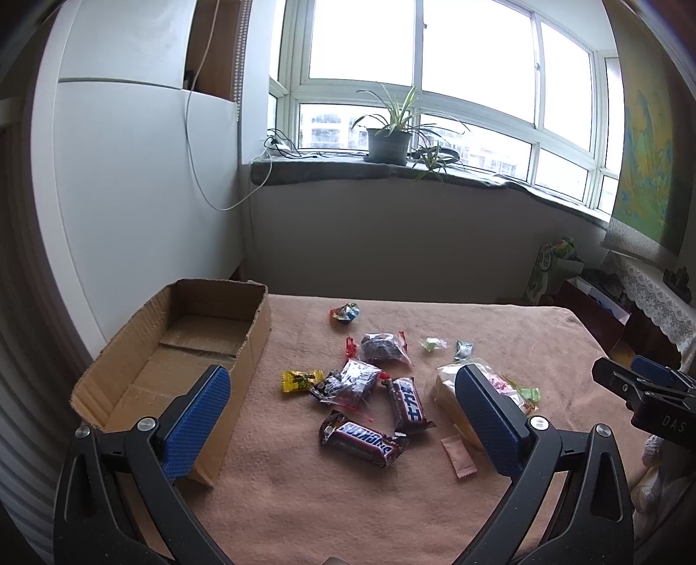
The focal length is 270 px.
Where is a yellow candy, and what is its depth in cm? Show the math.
Position in the image: (301, 379)
Opposite edges: (280, 382), (319, 381)
Size in the image = √((319 − 280)² + (382 − 381)²) = 39 px
True size ≈ 4.4 cm
Depth = focal length × true size ÷ size in the image = 270 × 4.4 ÷ 39 = 30.5 cm
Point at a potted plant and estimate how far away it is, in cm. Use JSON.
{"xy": [386, 138], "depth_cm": 72.4}
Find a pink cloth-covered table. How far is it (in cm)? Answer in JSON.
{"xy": [305, 499], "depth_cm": 17.3}
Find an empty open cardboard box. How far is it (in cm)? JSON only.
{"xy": [183, 361], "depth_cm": 29.2}
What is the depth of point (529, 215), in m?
0.775
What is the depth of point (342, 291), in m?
0.933
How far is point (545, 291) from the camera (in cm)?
81.3
